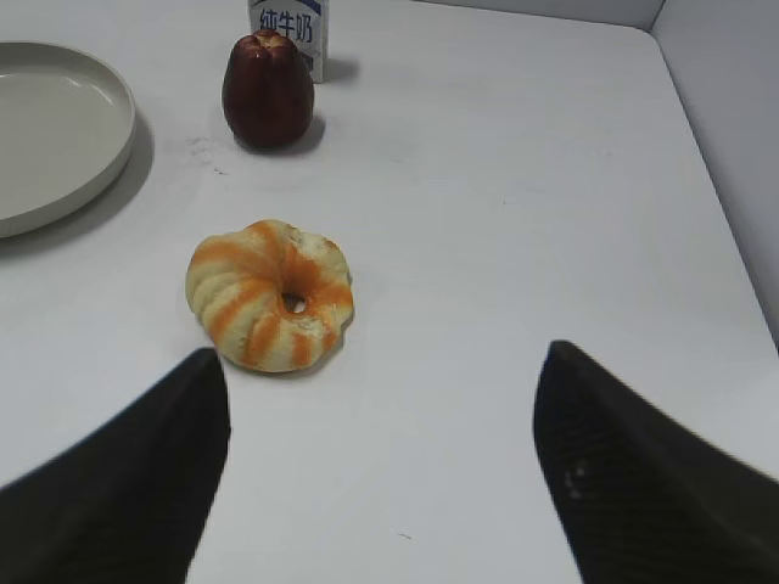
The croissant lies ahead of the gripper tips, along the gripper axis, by 21 centimeters.
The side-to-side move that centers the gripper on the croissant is 6 centimeters to the left.
